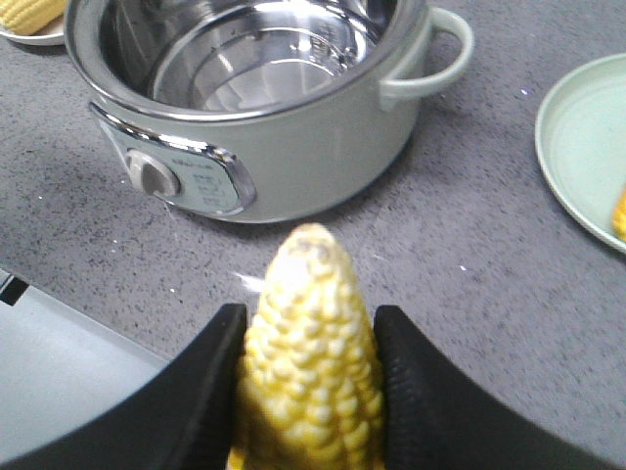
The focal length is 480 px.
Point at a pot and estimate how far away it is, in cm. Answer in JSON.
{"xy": [250, 110], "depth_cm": 26.7}
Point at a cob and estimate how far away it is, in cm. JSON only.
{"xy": [309, 405], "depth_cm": 8.8}
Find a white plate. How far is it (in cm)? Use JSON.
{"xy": [581, 117], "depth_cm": 38.8}
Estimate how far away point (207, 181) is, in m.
0.307
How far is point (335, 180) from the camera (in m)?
0.327
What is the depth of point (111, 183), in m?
0.433
